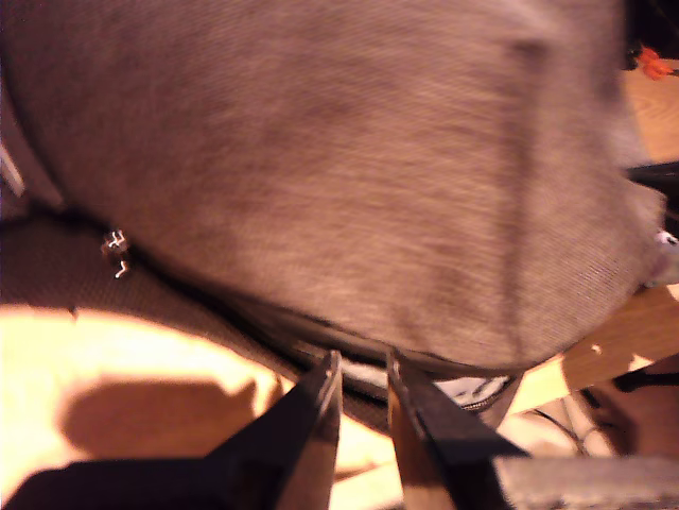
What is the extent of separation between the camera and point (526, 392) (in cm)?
36.8

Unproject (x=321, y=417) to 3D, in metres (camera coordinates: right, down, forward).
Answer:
(-0.005, 0.032, 0.099)

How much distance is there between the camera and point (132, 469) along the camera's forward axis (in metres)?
0.057

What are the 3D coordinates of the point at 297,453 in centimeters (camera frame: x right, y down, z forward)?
(-0.8, 3.3, 8.2)

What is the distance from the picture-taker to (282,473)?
0.243 ft

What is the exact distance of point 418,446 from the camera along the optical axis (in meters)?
0.092

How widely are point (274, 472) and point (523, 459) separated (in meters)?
0.035

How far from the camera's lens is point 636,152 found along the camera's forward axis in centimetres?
21.5

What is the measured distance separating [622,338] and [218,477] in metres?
0.442

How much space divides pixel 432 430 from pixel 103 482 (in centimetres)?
5.4

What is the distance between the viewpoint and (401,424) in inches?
4.20

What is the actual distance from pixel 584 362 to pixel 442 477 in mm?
367

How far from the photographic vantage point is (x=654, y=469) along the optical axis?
5.5 centimetres

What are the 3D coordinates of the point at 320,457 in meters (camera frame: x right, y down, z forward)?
(-0.005, 0.041, 0.100)

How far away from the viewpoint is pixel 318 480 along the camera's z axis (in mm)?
100

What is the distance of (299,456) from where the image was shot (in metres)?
0.082
